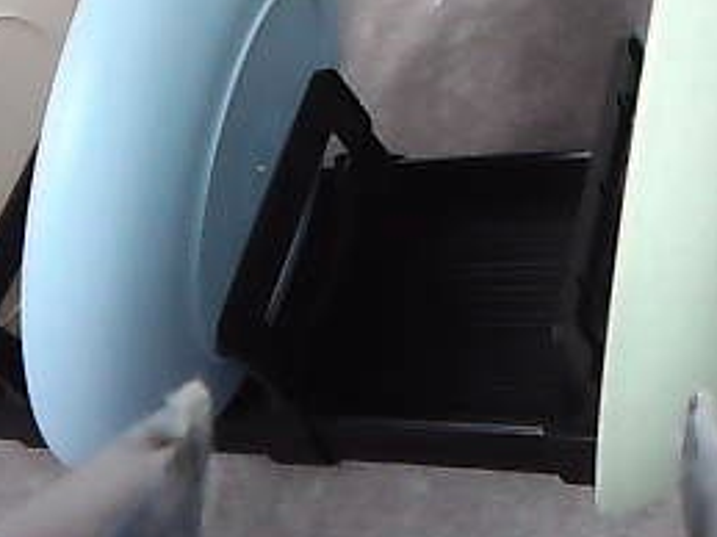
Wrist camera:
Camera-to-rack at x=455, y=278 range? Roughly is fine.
44 cm
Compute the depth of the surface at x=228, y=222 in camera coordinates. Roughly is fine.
36 cm
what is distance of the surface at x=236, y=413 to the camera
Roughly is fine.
42 cm
